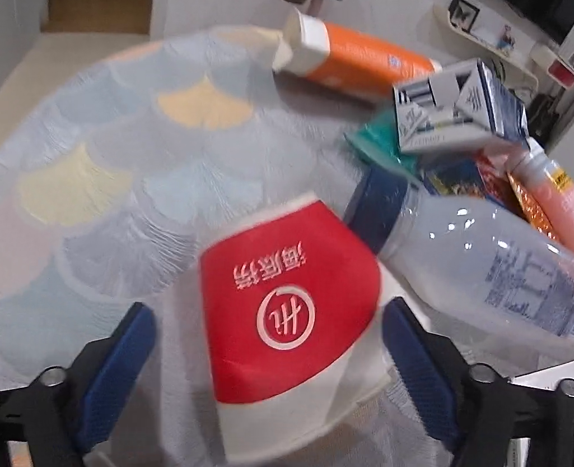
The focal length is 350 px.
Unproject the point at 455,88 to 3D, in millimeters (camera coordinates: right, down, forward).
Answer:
(84, -70, 145)

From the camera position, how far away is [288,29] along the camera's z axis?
0.193 meters

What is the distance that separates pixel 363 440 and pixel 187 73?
237mm

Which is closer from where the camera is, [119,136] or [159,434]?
[159,434]

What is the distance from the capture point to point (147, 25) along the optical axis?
1.668m

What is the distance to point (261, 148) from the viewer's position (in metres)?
0.193

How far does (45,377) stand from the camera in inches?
2.52

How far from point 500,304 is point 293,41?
17.8 centimetres

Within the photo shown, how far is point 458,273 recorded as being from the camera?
0.436 ft

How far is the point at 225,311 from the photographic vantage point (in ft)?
0.340

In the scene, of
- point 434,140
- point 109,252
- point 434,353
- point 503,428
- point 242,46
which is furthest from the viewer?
point 242,46

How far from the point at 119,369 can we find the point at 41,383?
2.4cm

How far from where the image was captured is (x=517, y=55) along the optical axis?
1.656 m

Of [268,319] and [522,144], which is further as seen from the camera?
[522,144]

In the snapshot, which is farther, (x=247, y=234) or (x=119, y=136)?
(x=119, y=136)

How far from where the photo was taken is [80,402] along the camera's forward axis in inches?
2.43

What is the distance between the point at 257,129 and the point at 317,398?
0.505 feet

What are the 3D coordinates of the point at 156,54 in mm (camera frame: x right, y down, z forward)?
(-95, -131, 217)

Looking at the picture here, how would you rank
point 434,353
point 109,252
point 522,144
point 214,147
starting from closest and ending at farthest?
point 434,353, point 109,252, point 214,147, point 522,144

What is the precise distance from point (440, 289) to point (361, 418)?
64 millimetres

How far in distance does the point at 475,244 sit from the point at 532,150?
17.7cm

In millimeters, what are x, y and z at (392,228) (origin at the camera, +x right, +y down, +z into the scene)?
(43, -2, 137)

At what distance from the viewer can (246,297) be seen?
10.4 cm
